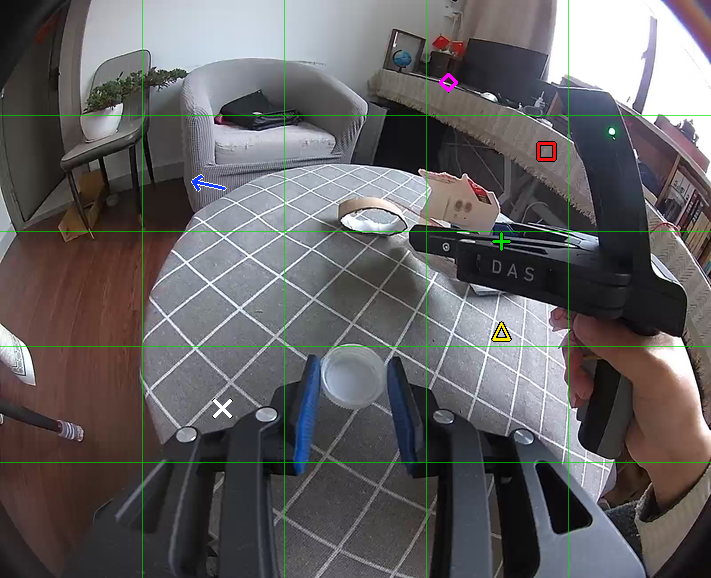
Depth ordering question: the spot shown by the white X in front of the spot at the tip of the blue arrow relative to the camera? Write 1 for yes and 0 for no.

1

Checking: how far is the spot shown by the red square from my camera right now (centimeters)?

about 62.4 centimeters

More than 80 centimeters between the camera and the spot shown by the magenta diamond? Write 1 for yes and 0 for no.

1

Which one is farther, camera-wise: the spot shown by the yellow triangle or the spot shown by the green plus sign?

the spot shown by the yellow triangle

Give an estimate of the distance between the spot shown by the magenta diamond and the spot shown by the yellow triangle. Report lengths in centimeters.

about 175.3 centimeters

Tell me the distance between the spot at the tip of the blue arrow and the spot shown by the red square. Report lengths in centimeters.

about 119.9 centimeters

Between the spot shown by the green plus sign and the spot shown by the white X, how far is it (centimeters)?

about 16.7 centimeters

